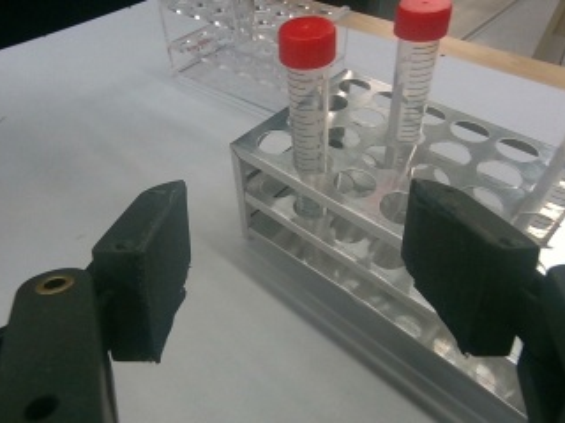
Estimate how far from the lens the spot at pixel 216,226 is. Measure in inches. 9.9
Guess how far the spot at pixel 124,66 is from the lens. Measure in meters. 0.407
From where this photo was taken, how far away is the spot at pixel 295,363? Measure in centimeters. 19.0
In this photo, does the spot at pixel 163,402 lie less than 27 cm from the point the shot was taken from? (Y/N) Y
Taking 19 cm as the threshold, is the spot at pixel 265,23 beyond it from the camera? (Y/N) Y
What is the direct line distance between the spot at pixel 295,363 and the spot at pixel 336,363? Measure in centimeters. 2.0
